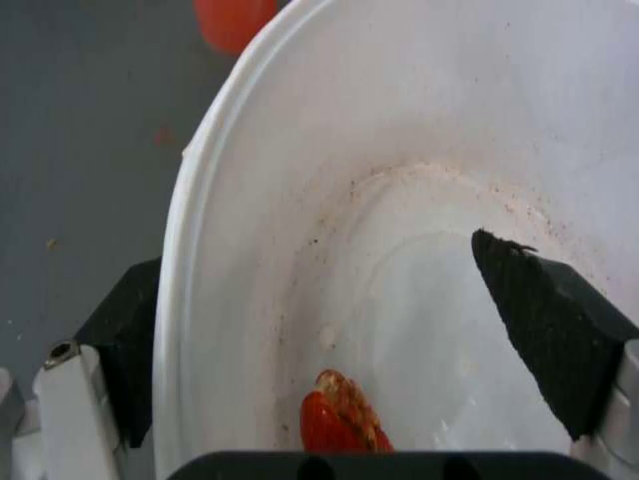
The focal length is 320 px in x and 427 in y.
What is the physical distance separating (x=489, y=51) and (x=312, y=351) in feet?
0.454

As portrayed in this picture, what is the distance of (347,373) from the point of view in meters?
0.155

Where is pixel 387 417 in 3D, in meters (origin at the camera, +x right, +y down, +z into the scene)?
(0.032, 0.062, 0.151)

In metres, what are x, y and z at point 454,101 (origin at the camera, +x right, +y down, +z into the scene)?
(0.071, -0.054, 0.169)

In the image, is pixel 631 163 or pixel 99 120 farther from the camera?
pixel 99 120

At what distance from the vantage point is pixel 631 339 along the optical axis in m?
0.071

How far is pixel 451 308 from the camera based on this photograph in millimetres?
172

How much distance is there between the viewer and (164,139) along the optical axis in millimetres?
196

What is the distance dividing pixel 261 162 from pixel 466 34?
0.365 feet

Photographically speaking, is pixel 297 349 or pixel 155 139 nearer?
pixel 297 349

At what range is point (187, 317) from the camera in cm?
7.7

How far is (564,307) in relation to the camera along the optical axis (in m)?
0.083

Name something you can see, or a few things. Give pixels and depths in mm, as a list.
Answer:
- white bowl (399, 166): 183 mm
- red scrap (339, 420): 116 mm

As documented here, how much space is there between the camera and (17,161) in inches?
7.11

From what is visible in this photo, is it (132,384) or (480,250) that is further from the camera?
(480,250)

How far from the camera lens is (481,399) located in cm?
15.9

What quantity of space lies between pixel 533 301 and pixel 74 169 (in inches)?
8.83

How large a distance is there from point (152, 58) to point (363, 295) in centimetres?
18.4
